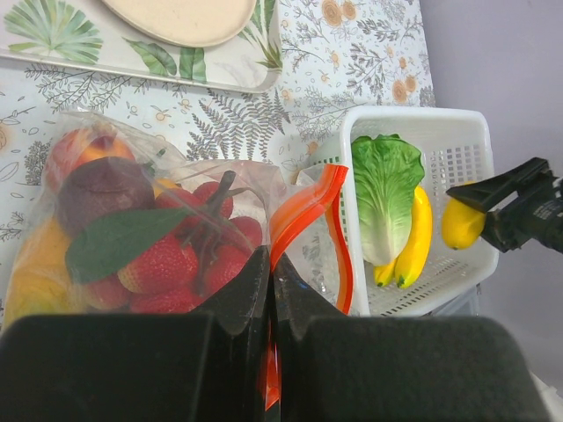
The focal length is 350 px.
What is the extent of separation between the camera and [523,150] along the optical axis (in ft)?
2.00

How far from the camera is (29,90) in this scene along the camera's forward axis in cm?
29.2

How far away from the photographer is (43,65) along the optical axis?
0.30m

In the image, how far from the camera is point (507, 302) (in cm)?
70.8

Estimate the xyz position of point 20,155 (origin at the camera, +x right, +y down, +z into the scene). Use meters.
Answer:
(-0.215, -0.050, 0.289)

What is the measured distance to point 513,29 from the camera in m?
0.57

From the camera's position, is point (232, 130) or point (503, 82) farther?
point (503, 82)

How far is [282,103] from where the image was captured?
448 millimetres

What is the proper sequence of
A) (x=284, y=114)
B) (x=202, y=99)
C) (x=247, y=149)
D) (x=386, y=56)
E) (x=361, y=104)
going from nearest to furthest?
(x=202, y=99) < (x=247, y=149) < (x=284, y=114) < (x=361, y=104) < (x=386, y=56)

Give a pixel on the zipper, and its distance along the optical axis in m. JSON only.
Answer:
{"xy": [303, 207], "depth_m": 0.130}

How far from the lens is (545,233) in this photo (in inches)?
16.33

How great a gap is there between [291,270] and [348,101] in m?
0.46

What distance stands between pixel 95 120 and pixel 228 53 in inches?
6.78

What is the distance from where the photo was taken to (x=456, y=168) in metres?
0.59

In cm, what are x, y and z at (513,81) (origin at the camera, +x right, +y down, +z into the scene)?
(41.4, -23.1, 59.2)

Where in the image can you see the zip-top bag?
(132, 228)

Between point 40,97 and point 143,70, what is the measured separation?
0.10m

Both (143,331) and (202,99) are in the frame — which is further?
(202,99)

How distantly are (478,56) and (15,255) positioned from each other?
0.75 m
